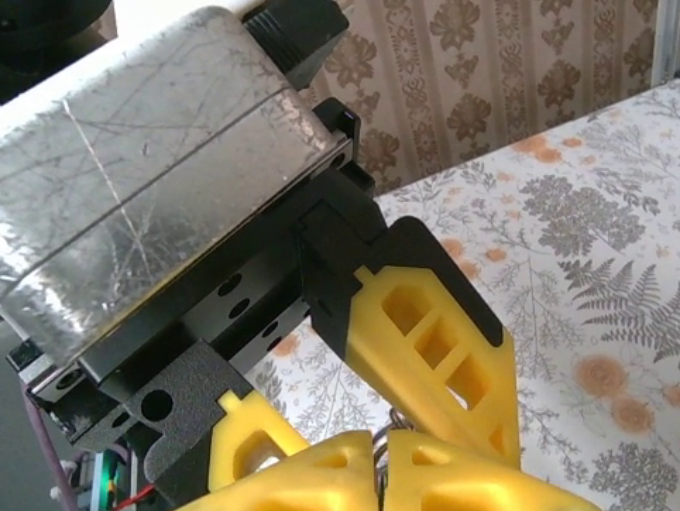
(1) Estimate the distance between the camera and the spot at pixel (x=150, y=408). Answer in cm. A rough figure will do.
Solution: approx. 12cm
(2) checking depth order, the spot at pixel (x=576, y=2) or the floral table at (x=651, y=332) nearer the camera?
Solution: the floral table at (x=651, y=332)
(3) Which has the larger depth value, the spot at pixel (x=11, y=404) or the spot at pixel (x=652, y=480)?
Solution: the spot at pixel (x=11, y=404)
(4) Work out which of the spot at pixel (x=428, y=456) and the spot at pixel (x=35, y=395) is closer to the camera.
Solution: the spot at pixel (x=428, y=456)
